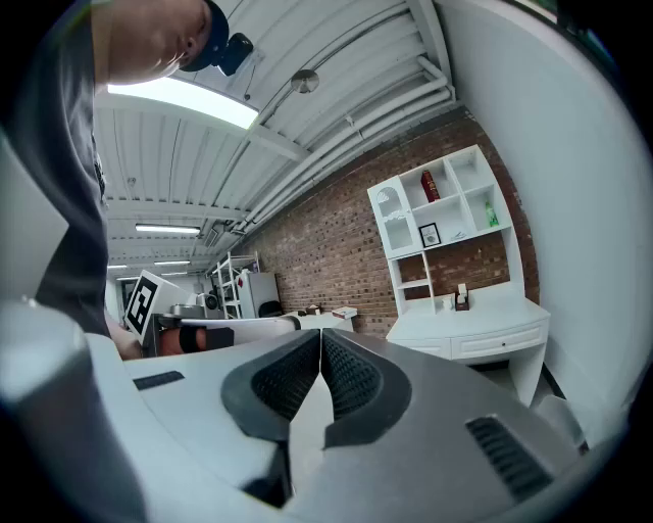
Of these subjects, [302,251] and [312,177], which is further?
[302,251]

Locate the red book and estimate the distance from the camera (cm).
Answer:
(430, 186), 100.9 cm

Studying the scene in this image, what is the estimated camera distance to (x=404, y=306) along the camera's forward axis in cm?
126.7

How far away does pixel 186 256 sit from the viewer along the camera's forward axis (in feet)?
13.393

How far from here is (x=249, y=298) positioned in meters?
2.331

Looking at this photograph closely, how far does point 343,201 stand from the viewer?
1859 mm

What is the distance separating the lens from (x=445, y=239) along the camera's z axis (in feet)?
3.683

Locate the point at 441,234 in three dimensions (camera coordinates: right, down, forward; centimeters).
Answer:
(102.1, -19.5, 114.4)

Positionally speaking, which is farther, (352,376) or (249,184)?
(249,184)

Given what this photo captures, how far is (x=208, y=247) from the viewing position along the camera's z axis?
3.745 meters

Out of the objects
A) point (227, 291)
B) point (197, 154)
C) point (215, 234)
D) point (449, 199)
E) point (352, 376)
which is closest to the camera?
point (352, 376)

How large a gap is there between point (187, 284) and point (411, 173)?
617.2 centimetres

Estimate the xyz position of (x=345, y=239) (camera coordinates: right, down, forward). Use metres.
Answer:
(0.266, -0.212, 1.869)

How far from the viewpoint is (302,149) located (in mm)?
1784

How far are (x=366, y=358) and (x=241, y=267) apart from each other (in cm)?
363.0

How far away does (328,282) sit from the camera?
2065 mm

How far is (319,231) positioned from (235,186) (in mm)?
1659

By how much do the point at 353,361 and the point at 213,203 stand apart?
3.450 m
